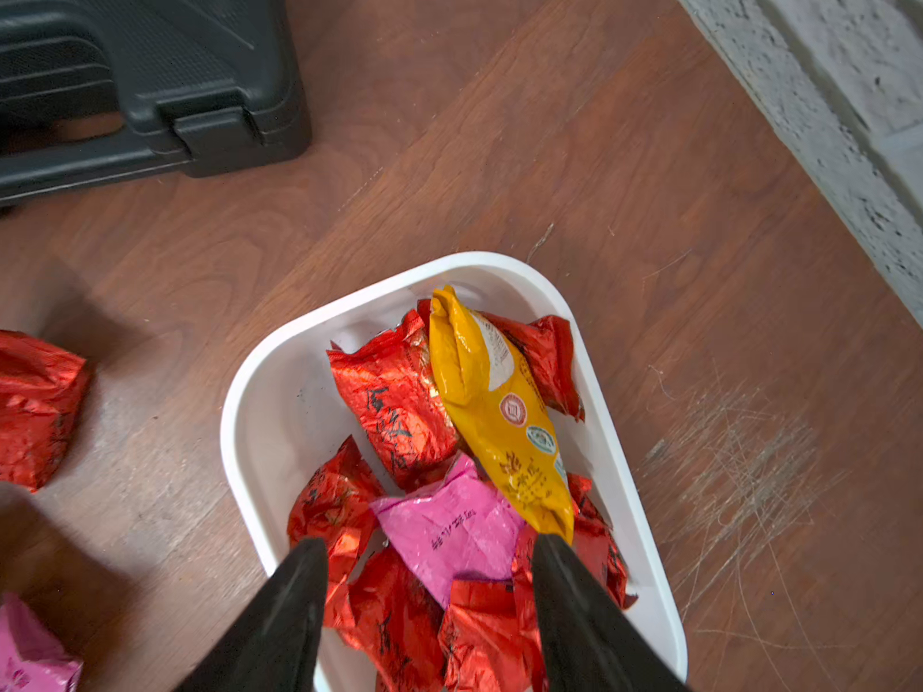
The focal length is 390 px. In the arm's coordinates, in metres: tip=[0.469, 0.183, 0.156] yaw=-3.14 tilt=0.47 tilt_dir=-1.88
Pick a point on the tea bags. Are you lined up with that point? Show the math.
Tea bags: at (394, 396)
Spot straight below the gripper: (403, 442)
Gap right in the image: about -0.004 m
Gap up in the image: about 0.023 m
Image right, in the arm's axes = (cos(yaw), sin(yaw)) = (cos(-3.14), sin(-3.14)) = (-1.000, -0.002)
Image up, in the arm's axes = (-sin(yaw), cos(yaw)) = (0.002, -1.000)
Move = gap right * image right + gap up * image up = -0.004 * (-1.000, -0.002) + 0.023 * (0.002, -1.000) = (0.004, -0.023) m
New position = tip + move = (0.469, 0.183) + (0.004, -0.023) = (0.473, 0.160) m
Length of the move = sqrt(0.004^2 + (-0.023)^2) = 0.023 m
Lined up (within 0.02 m)? 0.023 >= 0.02, so no
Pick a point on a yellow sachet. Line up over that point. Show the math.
Yellow sachet: at (501, 413)
Spot straight below the gripper: (403, 442)
Gap right in the image: about 0.041 m
Gap up in the image: about 0.020 m
Image right, in the arm's axes = (cos(yaw), sin(yaw)) = (cos(-3.14), sin(-3.14)) = (-1.000, -0.002)
Image up, in the arm's axes = (-sin(yaw), cos(yaw)) = (0.002, -1.000)
Move = gap right * image right + gap up * image up = 0.041 * (-1.000, -0.002) + 0.020 * (0.002, -1.000) = (-0.041, -0.020) m
New position = tip + move = (0.469, 0.183) + (-0.041, -0.020) = (0.428, 0.163) m
Length of the move = sqrt((-0.041)^2 + (-0.020)^2) = 0.046 m
Lined up before moving (within 0.02 m)? 0.046 >= 0.02, so no
